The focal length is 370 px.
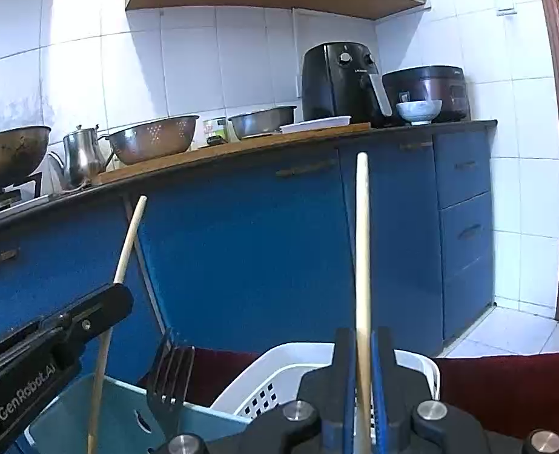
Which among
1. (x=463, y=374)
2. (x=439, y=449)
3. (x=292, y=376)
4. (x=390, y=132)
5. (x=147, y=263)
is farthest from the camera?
(x=390, y=132)

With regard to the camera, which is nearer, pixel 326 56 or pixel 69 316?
pixel 69 316

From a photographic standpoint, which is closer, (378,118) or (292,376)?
(292,376)

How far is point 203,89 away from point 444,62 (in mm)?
952

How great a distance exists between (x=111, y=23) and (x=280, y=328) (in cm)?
102.5

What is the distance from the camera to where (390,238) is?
96.1 centimetres

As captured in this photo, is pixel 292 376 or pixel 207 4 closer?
pixel 292 376

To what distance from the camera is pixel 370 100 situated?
107.4 centimetres

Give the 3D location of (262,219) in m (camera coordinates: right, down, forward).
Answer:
(-0.034, -0.015, 0.738)

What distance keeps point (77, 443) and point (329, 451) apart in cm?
17.4

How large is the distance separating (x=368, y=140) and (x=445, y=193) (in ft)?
1.277

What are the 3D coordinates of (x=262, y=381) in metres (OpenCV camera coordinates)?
(-0.016, 0.116, 0.265)

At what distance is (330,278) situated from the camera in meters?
0.855

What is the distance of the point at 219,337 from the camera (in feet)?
2.321

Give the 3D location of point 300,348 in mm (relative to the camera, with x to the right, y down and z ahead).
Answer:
(14, 94, 279)

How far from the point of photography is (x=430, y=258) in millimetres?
1074

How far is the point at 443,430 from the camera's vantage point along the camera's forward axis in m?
0.063

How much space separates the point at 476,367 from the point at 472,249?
3.439 ft

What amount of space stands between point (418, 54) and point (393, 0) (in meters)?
0.273

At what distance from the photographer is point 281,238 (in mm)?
768

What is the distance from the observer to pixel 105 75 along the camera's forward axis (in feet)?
3.205

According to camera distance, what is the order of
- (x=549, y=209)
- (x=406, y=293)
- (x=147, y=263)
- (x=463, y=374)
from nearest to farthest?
1. (x=463, y=374)
2. (x=147, y=263)
3. (x=406, y=293)
4. (x=549, y=209)

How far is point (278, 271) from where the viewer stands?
0.772 meters
